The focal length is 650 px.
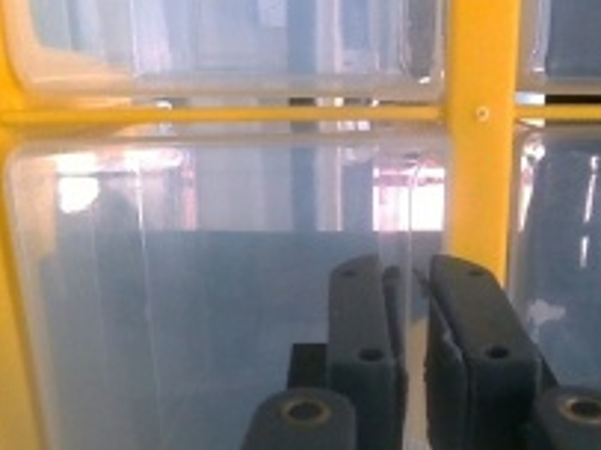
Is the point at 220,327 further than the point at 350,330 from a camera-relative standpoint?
Yes

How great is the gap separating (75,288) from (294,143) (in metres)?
0.05

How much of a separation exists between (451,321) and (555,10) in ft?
0.21

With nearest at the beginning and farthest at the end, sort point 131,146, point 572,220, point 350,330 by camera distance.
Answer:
1. point 350,330
2. point 131,146
3. point 572,220

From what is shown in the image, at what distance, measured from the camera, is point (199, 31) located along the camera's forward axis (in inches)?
4.19

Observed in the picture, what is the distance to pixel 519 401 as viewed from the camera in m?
0.07

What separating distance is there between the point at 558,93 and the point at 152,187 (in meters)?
0.07

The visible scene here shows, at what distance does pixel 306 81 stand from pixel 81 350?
0.06 metres

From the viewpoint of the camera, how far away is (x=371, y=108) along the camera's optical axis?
0.09 m

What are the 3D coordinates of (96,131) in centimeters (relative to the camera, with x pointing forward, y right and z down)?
(10.7, -3.2, -1.5)

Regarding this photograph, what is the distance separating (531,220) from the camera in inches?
4.89

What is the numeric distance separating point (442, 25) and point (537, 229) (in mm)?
44

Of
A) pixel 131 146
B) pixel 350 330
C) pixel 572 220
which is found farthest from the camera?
pixel 572 220

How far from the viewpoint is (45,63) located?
0.419 ft

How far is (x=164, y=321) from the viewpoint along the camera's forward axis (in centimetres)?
11.6

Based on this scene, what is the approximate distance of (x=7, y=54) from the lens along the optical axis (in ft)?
0.41

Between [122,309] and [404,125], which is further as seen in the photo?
[122,309]

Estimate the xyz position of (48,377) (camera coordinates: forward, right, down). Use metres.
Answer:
(0.119, -0.046, 0.028)

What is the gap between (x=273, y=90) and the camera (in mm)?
98

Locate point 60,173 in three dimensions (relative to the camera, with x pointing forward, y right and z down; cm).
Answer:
(10.8, -3.9, -0.8)

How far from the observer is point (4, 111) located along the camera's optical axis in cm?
12.6

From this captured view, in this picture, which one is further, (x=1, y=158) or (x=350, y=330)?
(x=1, y=158)
